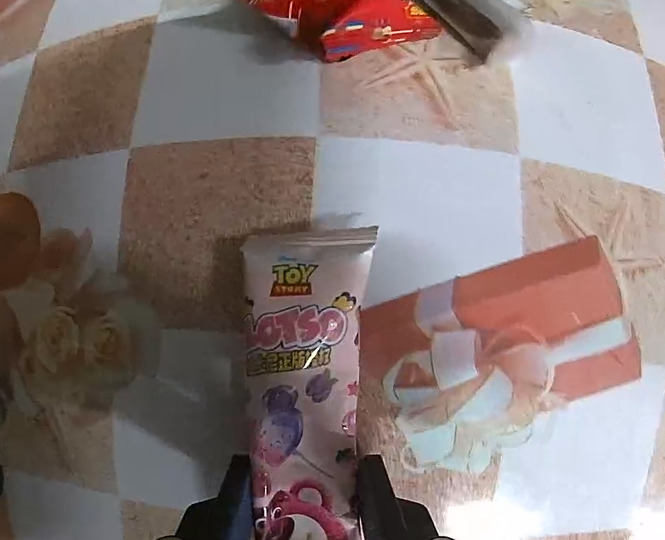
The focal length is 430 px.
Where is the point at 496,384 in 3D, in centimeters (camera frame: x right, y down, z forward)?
(4.4, 2.9, 10.4)

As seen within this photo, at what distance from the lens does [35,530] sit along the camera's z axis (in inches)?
4.19

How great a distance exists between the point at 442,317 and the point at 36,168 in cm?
13.7

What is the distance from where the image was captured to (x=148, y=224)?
0.371 ft

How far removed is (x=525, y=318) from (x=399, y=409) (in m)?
0.042

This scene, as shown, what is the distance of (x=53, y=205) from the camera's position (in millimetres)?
116

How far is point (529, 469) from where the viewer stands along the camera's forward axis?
0.101m

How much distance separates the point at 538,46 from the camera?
112mm

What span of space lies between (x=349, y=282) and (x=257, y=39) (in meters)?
0.080

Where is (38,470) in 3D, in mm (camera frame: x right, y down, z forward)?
(-101, 63, 108)

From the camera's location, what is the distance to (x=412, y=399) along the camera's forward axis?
105 mm

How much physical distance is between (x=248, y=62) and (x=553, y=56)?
94 mm

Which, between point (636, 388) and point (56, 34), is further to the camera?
point (56, 34)

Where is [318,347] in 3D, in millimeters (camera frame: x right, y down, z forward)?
(-3, 19, 101)

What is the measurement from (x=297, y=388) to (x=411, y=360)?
0.030 metres

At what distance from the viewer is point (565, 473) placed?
3.94 inches

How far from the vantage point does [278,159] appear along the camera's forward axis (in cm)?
11.2

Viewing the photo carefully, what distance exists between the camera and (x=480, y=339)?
10.5 centimetres

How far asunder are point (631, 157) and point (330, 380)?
115mm
